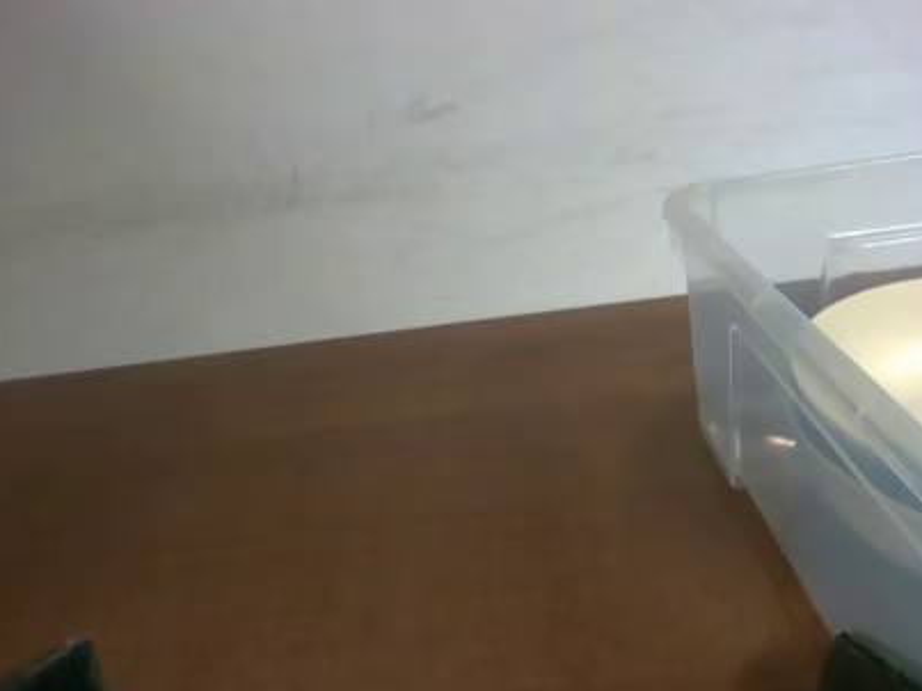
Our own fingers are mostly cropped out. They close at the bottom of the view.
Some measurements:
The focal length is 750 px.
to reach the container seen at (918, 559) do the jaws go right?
Yes
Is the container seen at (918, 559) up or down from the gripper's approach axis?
Down
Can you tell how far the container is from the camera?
0.196 m
